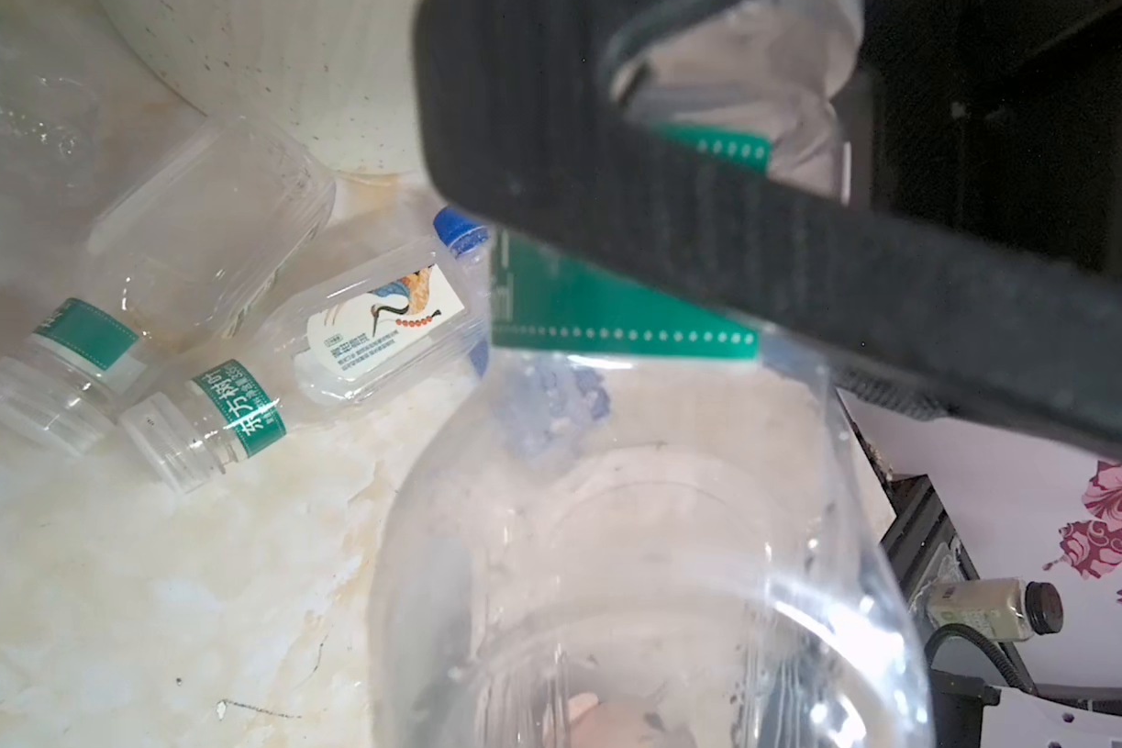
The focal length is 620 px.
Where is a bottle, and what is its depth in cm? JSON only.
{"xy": [108, 338], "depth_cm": 24.7}
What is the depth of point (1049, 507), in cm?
60.6
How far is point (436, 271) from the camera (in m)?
0.323
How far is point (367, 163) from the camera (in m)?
0.363
